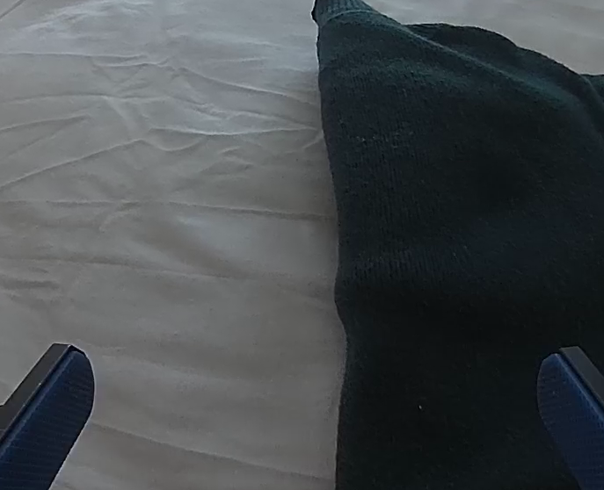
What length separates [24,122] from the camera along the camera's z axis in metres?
0.375

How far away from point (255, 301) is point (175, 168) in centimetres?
11.0

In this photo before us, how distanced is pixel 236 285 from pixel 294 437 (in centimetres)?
8.8

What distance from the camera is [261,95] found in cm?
37.5

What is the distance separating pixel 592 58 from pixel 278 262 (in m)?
0.317

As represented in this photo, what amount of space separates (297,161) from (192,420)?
0.172 meters

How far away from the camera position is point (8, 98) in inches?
15.46

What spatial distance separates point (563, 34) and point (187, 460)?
1.434ft

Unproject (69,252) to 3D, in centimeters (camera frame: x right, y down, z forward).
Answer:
(-14.0, 0.6, 30.6)

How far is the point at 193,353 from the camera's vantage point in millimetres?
270

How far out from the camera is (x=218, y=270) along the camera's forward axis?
0.968ft

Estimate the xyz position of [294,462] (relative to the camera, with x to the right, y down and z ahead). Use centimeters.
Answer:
(-0.4, 10.1, 23.8)

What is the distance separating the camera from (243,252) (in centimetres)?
30.2

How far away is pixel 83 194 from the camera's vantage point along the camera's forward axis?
330 mm

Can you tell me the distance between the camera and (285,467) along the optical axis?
23.6 centimetres

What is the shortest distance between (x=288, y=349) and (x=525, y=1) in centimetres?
39.7

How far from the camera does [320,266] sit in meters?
0.296

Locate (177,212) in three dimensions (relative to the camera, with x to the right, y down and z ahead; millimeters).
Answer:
(-74, -18, 318)
